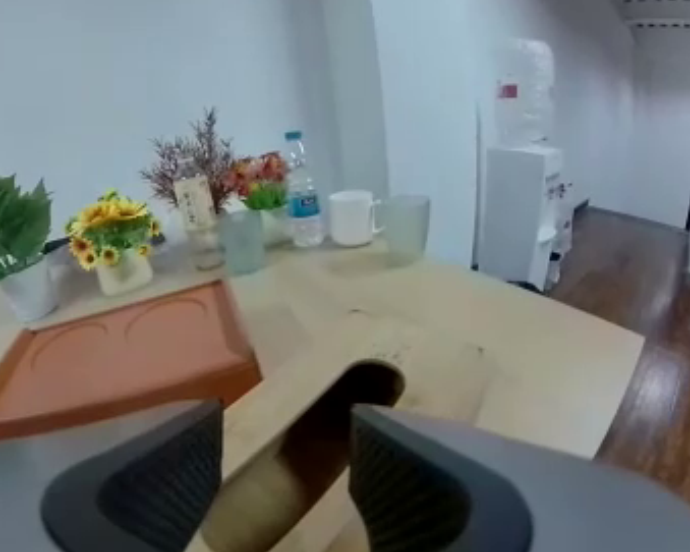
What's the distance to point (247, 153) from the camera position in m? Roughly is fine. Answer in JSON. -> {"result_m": 0.97}
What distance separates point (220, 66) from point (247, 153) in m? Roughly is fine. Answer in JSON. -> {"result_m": 0.31}
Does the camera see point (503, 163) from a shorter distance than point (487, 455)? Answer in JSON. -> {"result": false}
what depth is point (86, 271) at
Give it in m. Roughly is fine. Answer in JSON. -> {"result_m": 0.56}
